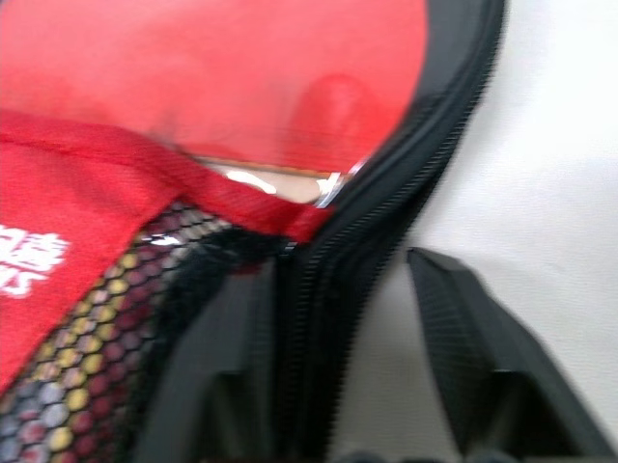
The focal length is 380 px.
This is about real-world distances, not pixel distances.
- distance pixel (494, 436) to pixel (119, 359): 7 cm
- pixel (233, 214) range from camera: 10 cm
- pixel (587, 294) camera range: 10 cm
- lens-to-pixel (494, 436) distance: 6 cm
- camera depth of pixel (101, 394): 7 cm
